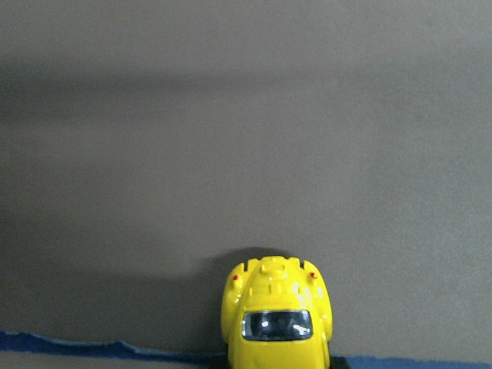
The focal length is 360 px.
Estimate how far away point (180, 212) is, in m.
0.174
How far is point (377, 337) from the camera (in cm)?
16.9
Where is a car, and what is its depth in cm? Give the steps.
Location: (275, 314)
Endpoints: (221, 312), (330, 312)
Apparent size = 330 - 221 = 109 px
Physical size ≈ 4.5 cm
Depth = focal length × physical size / apparent size = 360 × 4.5 / 109 = 14.9 cm
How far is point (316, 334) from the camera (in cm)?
13.8
